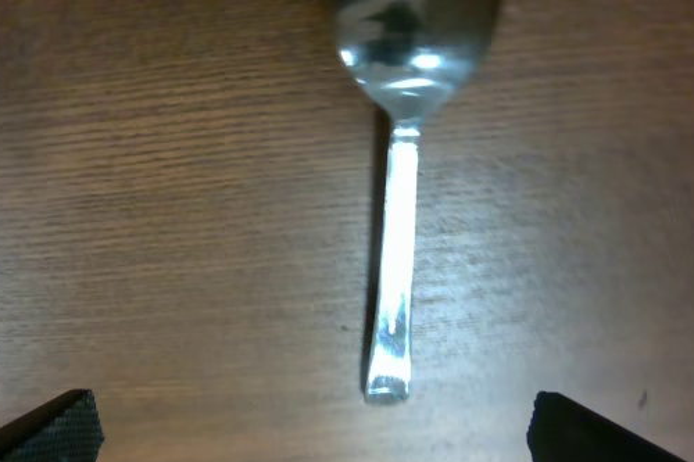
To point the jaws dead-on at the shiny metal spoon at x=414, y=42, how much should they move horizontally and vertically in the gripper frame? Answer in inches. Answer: 1.0 inches to the right and 2.8 inches up.
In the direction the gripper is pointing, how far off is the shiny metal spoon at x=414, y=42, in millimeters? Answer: Approx. 47 millimeters.
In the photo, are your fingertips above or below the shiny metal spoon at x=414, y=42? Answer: Below.
